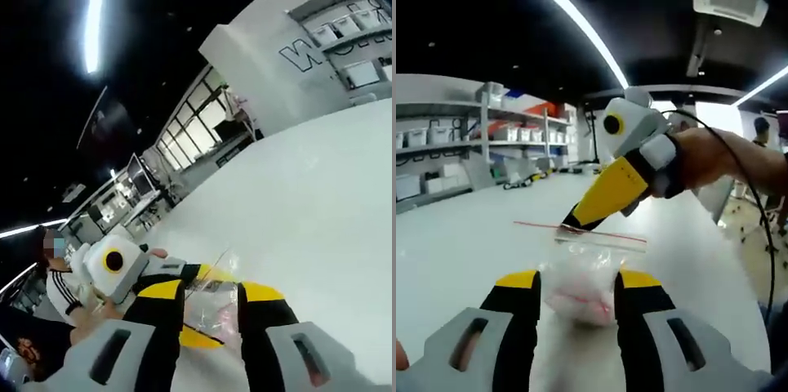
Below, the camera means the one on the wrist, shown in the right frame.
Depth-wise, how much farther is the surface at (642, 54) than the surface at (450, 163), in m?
0.748 m
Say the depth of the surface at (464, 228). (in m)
0.355 m
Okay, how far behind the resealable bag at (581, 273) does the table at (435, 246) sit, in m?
0.138 m
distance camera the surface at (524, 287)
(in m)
0.082 m
